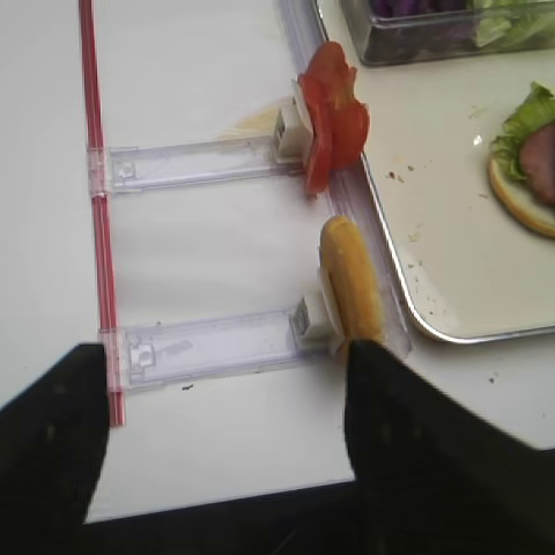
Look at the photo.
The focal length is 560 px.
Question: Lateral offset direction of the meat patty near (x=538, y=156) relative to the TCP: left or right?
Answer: Right.

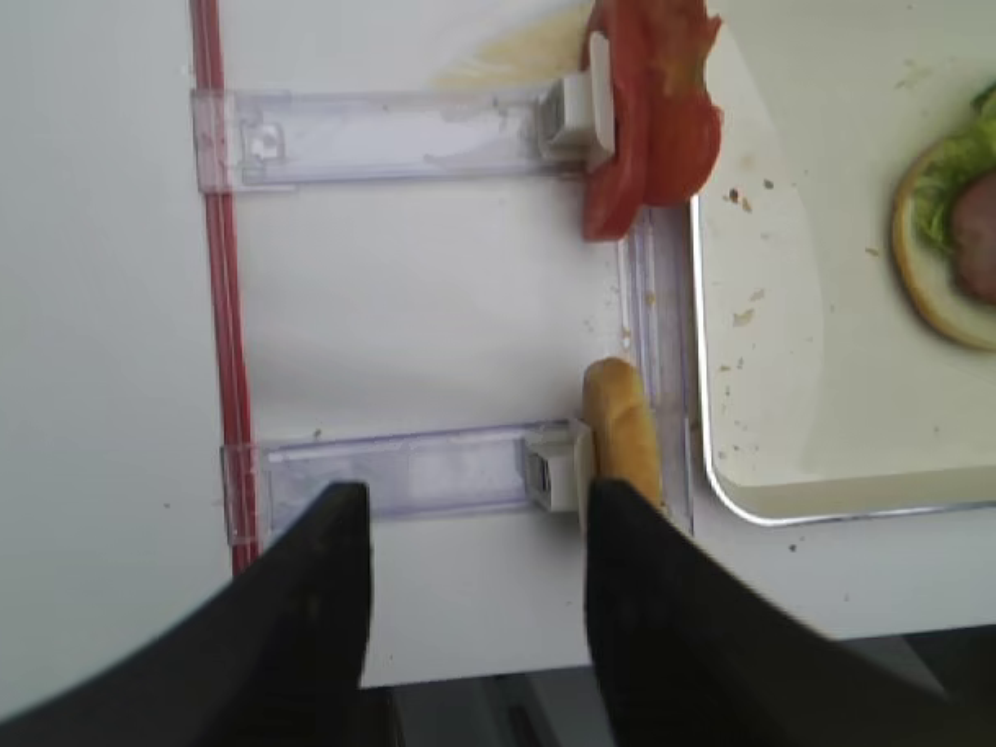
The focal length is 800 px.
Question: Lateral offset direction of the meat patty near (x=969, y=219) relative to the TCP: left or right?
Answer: Right.

